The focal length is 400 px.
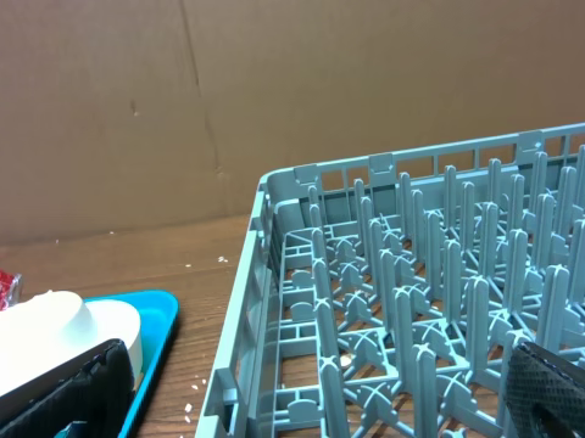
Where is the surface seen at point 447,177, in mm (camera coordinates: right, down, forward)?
(191, -52, 472)

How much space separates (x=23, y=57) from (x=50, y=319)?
17.06 inches

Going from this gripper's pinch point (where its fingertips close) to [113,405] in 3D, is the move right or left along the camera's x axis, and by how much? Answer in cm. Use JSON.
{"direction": "left", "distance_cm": 4.6}

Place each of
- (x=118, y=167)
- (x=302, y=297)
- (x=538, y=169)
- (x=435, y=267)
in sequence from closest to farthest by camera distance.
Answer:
(x=435, y=267), (x=302, y=297), (x=538, y=169), (x=118, y=167)

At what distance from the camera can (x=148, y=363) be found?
1.232 ft

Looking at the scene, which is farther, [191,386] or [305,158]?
[305,158]

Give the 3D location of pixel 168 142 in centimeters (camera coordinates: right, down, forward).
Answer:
(-18.7, -11.6, 61.3)

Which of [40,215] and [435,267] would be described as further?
[40,215]

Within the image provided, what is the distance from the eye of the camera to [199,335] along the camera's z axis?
40.1 cm

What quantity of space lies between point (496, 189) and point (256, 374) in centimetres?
35.1

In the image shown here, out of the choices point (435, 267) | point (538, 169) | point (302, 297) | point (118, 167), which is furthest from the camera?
point (118, 167)

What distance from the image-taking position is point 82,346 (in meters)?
0.326

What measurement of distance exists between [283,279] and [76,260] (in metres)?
0.362

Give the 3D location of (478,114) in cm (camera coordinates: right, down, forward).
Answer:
(27.7, -15.5, 56.9)

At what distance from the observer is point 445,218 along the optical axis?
1.581ft

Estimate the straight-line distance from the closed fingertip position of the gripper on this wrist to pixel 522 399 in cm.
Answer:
4.7

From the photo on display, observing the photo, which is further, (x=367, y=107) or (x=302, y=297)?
(x=367, y=107)

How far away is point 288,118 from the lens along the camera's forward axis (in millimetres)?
585

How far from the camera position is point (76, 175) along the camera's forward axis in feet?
2.121

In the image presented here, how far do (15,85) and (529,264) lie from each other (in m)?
0.707

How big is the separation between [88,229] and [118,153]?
0.156m

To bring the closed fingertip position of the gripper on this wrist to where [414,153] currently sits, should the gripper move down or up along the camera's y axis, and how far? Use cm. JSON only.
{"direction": "up", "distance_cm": 11.5}

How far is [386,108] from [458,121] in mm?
111

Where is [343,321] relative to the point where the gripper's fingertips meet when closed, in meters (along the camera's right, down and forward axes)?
(0.042, 0.062, 0.275)

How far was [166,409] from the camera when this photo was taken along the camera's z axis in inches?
12.80

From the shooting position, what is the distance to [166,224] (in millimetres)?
676

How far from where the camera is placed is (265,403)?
0.889ft
